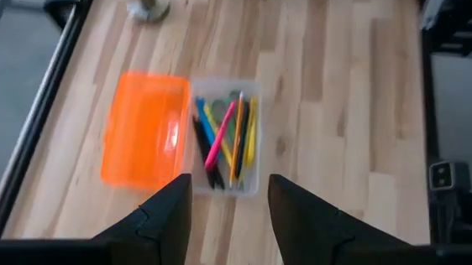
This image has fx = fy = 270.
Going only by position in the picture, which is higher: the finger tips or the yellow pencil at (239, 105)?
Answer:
In the picture, the yellow pencil at (239, 105) appears higher than the finger tips.
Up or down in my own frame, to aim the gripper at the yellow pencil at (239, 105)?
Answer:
It's down.
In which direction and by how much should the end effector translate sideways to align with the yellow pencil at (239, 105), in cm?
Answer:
4.8 cm right, approximately.
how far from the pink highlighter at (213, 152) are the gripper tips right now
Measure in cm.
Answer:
Something like 39.0 cm.
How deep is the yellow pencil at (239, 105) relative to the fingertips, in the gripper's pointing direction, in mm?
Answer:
426 mm in the pointing direction.
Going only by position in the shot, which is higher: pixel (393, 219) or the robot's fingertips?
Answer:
The robot's fingertips are higher in the shot.
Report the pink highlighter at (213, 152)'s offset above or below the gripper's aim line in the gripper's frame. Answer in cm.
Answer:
You'd move 13.1 cm down.
